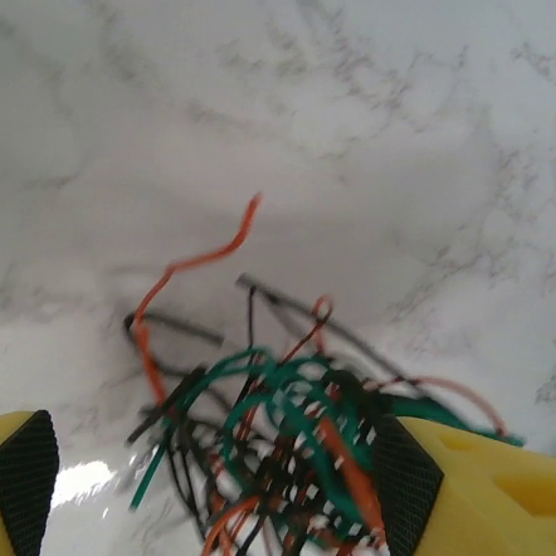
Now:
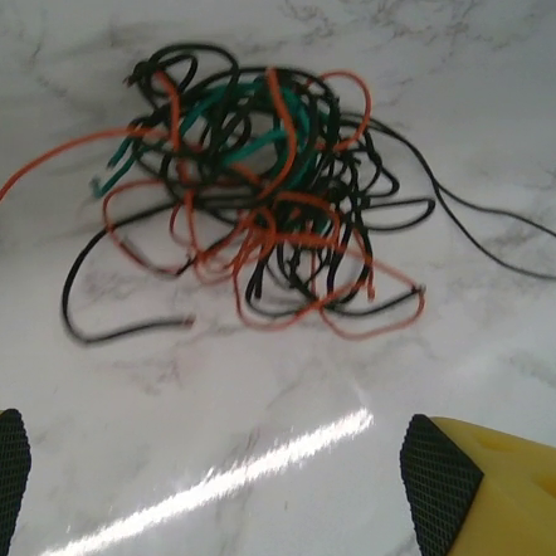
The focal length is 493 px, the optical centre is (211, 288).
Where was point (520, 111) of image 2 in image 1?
[424, 192]
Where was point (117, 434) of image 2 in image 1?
hidden
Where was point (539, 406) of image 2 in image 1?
hidden
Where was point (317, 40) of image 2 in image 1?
[290, 73]
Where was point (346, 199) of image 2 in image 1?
moved
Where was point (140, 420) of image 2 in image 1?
hidden
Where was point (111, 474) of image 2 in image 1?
out of view
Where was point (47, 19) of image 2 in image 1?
out of view
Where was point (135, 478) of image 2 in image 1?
out of view
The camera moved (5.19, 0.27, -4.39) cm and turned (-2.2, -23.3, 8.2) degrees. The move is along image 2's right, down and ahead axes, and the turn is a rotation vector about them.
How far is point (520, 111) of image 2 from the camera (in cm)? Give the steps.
In image 1: (424, 192)
Lens distortion: small
With the camera's turn undone = (424, 192) rotated by (2.2, 23.3, -8.2) degrees = (711, 79)
Parallax in x = 711 - 520 = 191 px
Pixels from centre = 711 - 211 = 500 px
Depth = (focal length · move right - pixels from centre · move ahead) / parallax = (493 · 5.19 - 500 · (-4.39)) / 191 = (2558.67 - (-2195)) / 191 = 4753.67 / 191 = 24.9 cm
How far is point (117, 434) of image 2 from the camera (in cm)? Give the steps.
In image 1: hidden, so can't triangulate
Estimated depth ≈ 20.9 cm
